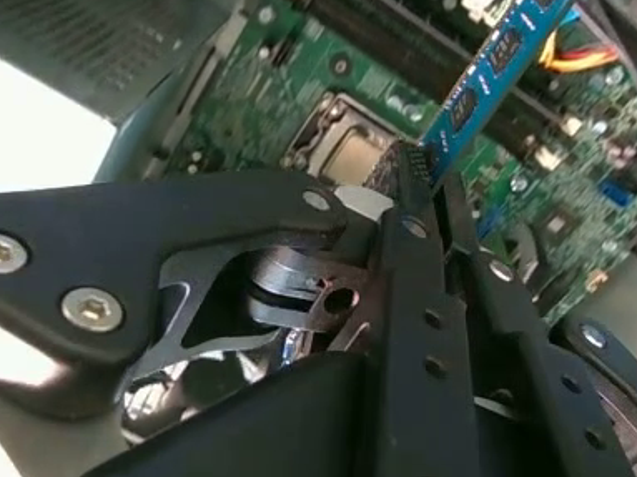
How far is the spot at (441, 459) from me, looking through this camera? 7.1 cm
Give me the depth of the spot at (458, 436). 7.6 cm
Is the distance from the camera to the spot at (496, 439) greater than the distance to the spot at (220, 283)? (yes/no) No
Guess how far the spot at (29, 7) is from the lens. 22.8 cm
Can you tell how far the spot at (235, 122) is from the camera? 35.2 cm
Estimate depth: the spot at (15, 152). 21.2 cm
